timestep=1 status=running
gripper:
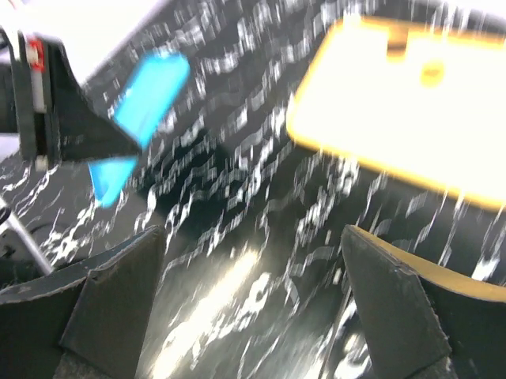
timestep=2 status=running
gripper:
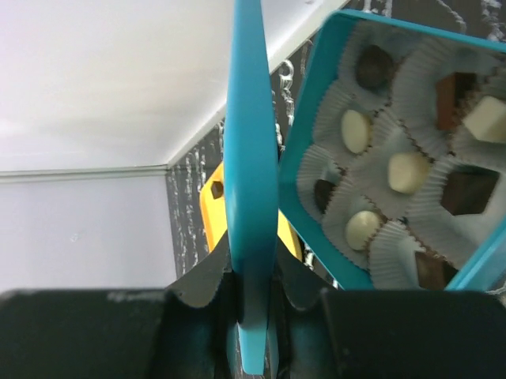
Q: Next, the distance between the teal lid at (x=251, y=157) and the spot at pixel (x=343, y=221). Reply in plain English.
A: The estimated distance from the spot at pixel (x=343, y=221) to the teal lid at (x=251, y=157) is 0.234 meters.
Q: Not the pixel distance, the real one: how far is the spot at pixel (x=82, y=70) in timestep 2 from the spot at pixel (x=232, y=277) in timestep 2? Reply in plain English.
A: Going straight from the spot at pixel (x=82, y=70) in timestep 2 to the spot at pixel (x=232, y=277) in timestep 2 covers 0.429 meters.
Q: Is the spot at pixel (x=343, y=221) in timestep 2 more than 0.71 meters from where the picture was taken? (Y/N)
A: N
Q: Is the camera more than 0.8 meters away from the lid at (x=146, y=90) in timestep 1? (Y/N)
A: N
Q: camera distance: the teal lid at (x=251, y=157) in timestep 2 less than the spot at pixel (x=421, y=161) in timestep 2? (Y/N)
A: Y
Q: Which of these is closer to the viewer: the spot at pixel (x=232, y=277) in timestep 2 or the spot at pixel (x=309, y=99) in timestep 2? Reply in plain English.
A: Between the spot at pixel (x=232, y=277) in timestep 2 and the spot at pixel (x=309, y=99) in timestep 2, the one that comes first in depth is the spot at pixel (x=232, y=277) in timestep 2.
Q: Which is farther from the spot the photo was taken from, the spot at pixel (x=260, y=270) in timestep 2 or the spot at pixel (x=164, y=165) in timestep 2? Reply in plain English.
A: Of the spot at pixel (x=260, y=270) in timestep 2 and the spot at pixel (x=164, y=165) in timestep 2, the one with the larger depth is the spot at pixel (x=164, y=165) in timestep 2.
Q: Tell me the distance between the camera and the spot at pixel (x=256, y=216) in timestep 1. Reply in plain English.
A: Relative to the camera, the spot at pixel (x=256, y=216) in timestep 1 sits at a depth of 0.426 meters.
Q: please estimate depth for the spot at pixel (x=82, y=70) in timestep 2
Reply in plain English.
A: The picture puts the spot at pixel (x=82, y=70) in timestep 2 at a depth of 0.404 meters.
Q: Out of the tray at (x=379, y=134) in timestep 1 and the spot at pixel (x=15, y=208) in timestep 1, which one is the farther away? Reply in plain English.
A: Between the tray at (x=379, y=134) in timestep 1 and the spot at pixel (x=15, y=208) in timestep 1, the object deeper in the scene is the spot at pixel (x=15, y=208) in timestep 1.
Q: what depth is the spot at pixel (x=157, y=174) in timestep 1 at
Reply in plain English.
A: From the lens, the spot at pixel (x=157, y=174) in timestep 1 is about 0.492 meters away.
